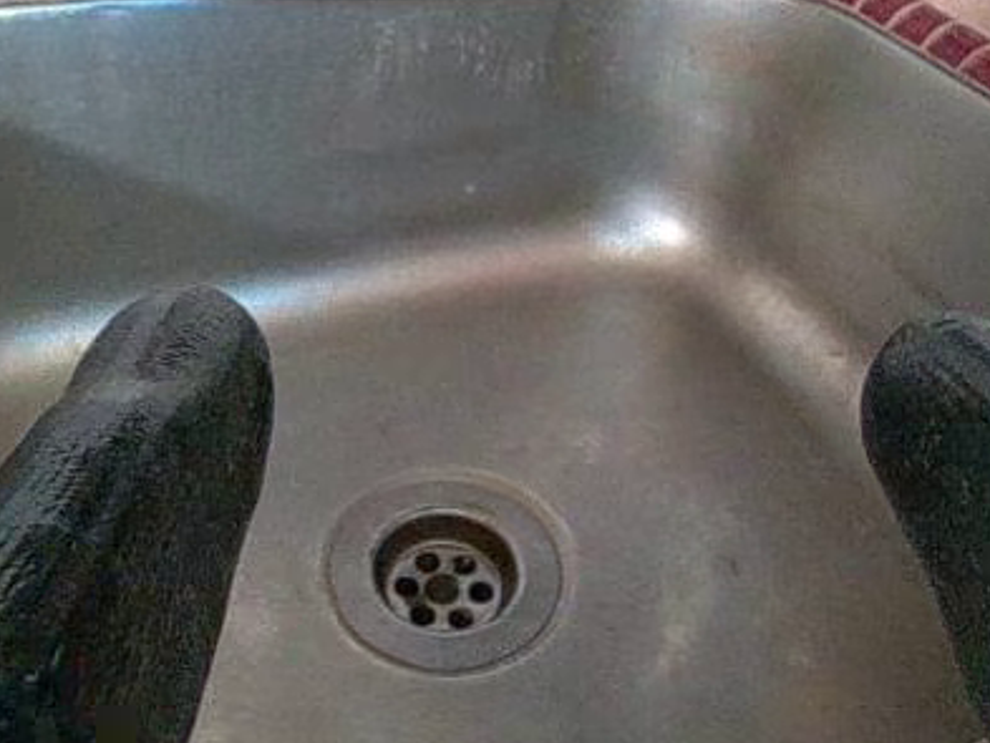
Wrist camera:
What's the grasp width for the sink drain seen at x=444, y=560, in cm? Around 7.8 cm across.
